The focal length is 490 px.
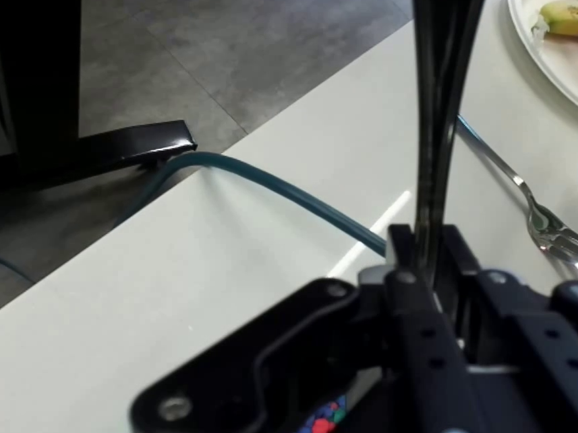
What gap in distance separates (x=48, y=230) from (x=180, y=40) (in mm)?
645

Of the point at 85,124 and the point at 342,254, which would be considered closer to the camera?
the point at 342,254

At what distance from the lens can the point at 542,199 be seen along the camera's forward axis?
0.418 meters

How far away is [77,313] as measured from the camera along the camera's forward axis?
25.7cm

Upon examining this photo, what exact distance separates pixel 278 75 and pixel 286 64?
0.058 metres

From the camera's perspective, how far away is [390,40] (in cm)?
43.3

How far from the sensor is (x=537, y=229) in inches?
15.64

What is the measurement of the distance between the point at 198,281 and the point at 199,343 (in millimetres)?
34

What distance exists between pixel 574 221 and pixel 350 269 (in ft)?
0.781

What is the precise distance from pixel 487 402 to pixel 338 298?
0.135ft

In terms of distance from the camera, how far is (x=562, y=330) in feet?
0.309

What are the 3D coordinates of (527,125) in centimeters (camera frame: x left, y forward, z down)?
(-22.5, 45.1, -8.6)

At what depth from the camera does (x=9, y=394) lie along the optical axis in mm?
234

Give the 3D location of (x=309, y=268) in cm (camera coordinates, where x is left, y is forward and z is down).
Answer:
(-1.3, 31.1, 3.3)

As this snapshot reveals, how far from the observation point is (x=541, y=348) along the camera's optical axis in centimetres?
8.9

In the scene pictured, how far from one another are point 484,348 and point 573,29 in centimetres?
53.7

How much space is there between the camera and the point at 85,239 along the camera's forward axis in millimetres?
1117

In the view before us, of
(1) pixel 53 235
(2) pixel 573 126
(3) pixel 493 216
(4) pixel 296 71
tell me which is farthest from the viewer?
(4) pixel 296 71

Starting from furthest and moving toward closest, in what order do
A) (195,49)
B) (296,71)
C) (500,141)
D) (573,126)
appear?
(296,71)
(195,49)
(573,126)
(500,141)

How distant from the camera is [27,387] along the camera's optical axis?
0.237 meters

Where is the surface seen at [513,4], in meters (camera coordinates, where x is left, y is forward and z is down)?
(-0.231, 0.490, -0.219)

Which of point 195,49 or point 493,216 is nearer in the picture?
point 493,216

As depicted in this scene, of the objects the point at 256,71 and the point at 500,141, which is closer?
the point at 500,141
